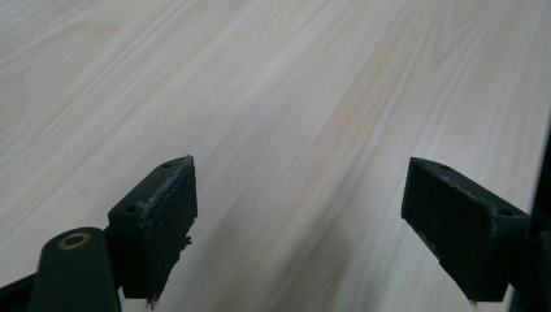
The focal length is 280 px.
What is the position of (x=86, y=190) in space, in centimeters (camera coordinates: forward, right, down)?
(12.6, -8.5, 1.5)

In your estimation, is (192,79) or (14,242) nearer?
(14,242)

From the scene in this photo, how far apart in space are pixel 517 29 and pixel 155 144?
0.239m

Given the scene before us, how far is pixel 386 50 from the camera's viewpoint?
17.2 centimetres

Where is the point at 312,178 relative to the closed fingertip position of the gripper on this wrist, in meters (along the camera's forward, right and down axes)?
(0.022, 0.008, 0.003)

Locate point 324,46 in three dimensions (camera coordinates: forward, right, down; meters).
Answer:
(0.169, 0.029, -0.066)

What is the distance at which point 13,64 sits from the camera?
0.148 m

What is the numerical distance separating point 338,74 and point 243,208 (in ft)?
0.305

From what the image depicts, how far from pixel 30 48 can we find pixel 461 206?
211mm

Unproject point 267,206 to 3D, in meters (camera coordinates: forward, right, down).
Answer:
(0.129, -0.004, 0.023)

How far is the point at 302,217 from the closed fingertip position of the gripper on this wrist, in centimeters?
2.5

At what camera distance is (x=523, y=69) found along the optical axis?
6.79 inches

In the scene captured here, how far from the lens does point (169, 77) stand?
0.503 feet

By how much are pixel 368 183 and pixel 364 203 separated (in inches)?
0.40

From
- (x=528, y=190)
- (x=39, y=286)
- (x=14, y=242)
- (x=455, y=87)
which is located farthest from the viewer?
(x=455, y=87)

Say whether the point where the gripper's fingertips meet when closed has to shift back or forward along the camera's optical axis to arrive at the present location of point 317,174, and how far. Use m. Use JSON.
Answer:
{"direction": "forward", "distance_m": 0.023}

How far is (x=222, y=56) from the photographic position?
0.161m

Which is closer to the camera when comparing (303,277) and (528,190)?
(303,277)

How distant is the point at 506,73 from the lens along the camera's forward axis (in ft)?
0.559

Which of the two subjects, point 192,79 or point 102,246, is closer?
point 102,246

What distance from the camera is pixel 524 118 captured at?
0.517 feet

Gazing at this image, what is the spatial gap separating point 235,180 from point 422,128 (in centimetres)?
10.3

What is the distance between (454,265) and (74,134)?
6.30 inches

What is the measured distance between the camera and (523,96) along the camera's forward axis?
6.45 inches

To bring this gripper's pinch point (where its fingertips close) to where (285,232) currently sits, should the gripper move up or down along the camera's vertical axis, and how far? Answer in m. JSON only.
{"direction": "down", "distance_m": 0.026}

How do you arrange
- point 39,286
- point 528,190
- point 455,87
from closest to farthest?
point 39,286 < point 528,190 < point 455,87

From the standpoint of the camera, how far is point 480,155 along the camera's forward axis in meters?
0.146
